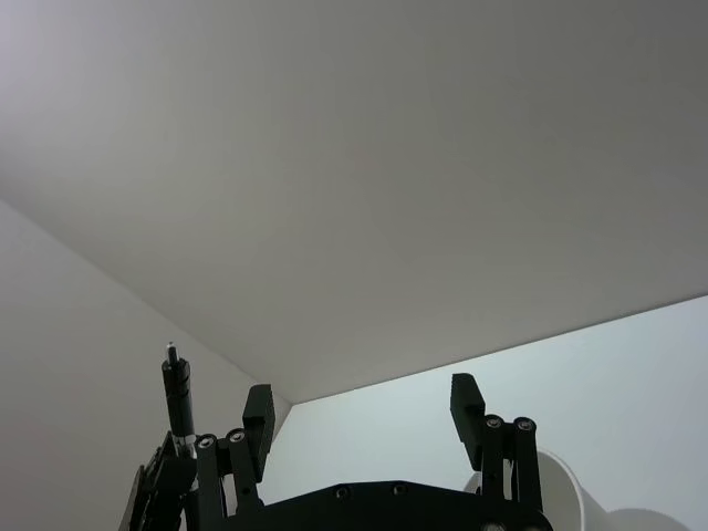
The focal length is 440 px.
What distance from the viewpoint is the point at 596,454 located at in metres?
0.392

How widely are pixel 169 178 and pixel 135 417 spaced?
476mm

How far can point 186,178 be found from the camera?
0.518 m

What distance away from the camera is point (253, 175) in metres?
0.472

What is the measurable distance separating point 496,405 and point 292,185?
34.0 cm

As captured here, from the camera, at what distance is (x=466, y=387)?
0.161 meters

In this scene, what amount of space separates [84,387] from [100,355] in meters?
0.057

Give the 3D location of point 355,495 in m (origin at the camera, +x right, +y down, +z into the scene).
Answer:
(0.001, 0.055, 0.104)

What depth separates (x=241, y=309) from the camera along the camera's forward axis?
0.714 meters

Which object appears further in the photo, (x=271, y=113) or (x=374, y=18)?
(x=271, y=113)

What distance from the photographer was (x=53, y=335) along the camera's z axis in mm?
730

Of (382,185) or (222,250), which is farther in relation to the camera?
(222,250)

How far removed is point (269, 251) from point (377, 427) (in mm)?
318

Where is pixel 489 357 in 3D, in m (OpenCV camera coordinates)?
(0.176, 0.117, 0.552)

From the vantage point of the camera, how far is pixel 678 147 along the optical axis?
0.291 meters

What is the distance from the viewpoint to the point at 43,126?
54.8 cm

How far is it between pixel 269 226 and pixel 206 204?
8.6 centimetres

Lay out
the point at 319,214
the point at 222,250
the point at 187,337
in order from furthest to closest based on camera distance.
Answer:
the point at 187,337 → the point at 222,250 → the point at 319,214

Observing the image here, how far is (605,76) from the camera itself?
0.275 m

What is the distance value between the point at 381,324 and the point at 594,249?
29.7 centimetres

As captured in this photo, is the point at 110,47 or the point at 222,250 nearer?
the point at 110,47

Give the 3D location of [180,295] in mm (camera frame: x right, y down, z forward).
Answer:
(-299, 53, 766)

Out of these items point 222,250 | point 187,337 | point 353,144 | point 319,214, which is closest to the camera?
point 353,144
